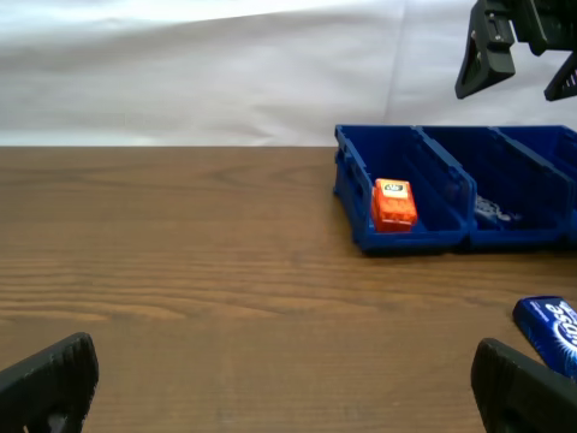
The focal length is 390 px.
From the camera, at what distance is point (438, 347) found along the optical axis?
0.994ft

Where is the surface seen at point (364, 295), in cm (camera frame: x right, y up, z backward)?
(6.7, -7.0, -34.7)

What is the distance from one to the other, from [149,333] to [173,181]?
250mm

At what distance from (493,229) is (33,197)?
52.7cm

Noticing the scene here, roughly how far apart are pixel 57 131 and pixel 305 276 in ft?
1.476

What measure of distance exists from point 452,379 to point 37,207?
0.454 meters

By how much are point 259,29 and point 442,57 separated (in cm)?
25.9

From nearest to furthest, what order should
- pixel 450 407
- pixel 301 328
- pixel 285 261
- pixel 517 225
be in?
pixel 450 407 < pixel 301 328 < pixel 285 261 < pixel 517 225

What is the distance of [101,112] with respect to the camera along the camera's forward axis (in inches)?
21.87

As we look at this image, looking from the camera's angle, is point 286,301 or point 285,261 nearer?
point 286,301

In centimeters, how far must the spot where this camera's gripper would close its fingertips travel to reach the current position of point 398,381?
21.2

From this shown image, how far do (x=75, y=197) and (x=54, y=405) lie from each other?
432mm

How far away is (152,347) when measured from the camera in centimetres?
28.8

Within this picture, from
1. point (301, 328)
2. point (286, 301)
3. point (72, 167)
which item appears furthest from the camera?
point (72, 167)

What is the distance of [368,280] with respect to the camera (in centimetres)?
36.2

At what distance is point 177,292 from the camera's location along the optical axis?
0.336m

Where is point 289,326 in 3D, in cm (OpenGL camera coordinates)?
(0.0, -8.8, -31.1)

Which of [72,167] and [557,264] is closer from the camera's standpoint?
[557,264]

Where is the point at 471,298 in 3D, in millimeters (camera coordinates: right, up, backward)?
(162, -73, -349)

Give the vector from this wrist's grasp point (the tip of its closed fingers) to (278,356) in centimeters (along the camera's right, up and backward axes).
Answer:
(-0.5, -6.8, -19.1)

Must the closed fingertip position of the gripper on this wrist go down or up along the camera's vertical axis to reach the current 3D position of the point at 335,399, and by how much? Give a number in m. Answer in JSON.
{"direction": "down", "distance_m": 0.087}

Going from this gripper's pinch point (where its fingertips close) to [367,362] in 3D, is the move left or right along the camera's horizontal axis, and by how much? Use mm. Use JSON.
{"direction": "right", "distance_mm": 61}

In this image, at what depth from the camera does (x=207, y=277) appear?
0.355 meters

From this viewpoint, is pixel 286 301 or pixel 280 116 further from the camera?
pixel 280 116

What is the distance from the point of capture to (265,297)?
337 mm

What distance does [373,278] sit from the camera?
1.195 ft

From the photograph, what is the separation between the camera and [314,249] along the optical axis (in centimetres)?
39.8
